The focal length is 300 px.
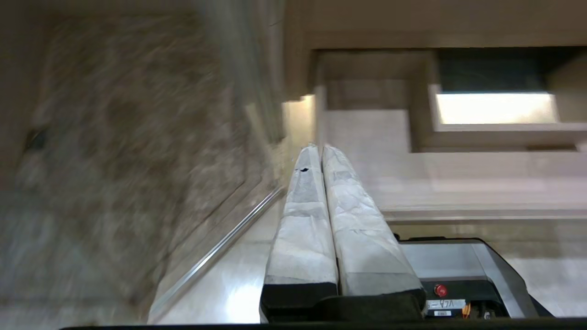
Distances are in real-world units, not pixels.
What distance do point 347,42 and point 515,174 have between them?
55.2 cm

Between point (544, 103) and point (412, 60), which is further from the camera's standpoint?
point (544, 103)

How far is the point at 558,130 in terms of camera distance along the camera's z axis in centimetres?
66.5

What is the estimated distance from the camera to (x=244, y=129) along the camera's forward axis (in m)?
1.059

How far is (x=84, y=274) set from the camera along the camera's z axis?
0.934 meters

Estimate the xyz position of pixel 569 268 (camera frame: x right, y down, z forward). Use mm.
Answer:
(875, 314, 945)

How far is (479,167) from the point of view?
767mm

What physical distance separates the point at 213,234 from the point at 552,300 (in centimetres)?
107.3

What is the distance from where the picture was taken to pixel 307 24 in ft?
1.848

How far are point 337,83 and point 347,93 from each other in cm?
3.9

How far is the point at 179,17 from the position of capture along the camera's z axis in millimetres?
1187

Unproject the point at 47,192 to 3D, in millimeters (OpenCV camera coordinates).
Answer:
(-822, 78, 1004)

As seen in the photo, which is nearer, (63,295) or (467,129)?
(467,129)

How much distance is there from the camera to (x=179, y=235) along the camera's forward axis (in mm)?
950

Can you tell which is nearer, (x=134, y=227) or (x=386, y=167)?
(x=386, y=167)

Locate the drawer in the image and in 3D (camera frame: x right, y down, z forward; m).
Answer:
(458, 183), at (0.420, 0.035, 0.757)

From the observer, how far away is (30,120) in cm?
108.0

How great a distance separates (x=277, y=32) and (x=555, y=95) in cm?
79.7
